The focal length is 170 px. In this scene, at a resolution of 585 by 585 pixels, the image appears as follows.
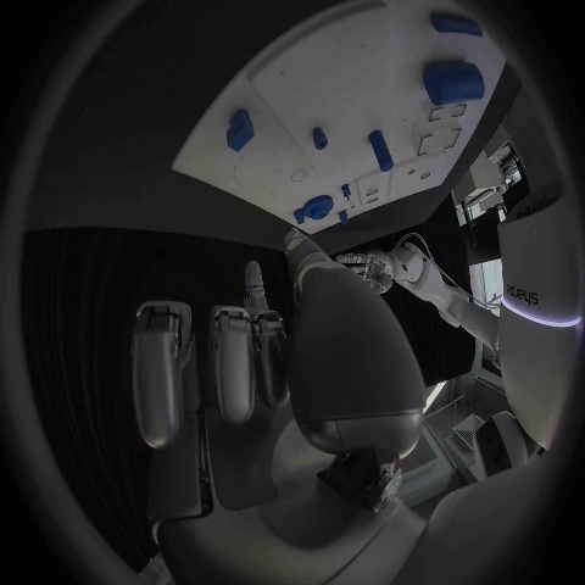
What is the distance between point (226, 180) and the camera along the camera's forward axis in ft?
0.586

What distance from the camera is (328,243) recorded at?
1.997 feet

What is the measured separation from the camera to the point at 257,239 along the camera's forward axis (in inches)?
15.82

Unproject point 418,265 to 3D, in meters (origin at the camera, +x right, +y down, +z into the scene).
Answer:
(0.367, -0.061, 0.371)

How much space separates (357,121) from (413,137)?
104 millimetres

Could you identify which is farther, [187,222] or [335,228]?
[335,228]

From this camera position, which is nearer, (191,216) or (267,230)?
(191,216)

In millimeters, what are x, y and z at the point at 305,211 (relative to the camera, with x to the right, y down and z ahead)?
(32, -123, 293)

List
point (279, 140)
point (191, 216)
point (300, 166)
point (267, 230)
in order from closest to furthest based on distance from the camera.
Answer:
1. point (279, 140)
2. point (300, 166)
3. point (191, 216)
4. point (267, 230)

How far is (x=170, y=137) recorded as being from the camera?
101 millimetres

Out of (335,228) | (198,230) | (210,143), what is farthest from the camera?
(335,228)

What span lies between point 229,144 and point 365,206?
318 mm

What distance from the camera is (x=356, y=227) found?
498mm

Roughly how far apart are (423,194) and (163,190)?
0.556 metres

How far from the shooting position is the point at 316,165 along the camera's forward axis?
17.4cm

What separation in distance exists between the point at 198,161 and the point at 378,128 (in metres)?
0.195

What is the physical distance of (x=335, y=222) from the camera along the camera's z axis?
1.361 ft

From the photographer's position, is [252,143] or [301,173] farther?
[301,173]

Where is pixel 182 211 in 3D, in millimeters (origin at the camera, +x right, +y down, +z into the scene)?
(-162, -99, 206)

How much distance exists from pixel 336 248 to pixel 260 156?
2.008ft

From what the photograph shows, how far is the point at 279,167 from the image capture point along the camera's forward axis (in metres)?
0.185

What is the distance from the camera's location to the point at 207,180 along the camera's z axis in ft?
0.547

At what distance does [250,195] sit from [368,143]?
0.171 metres
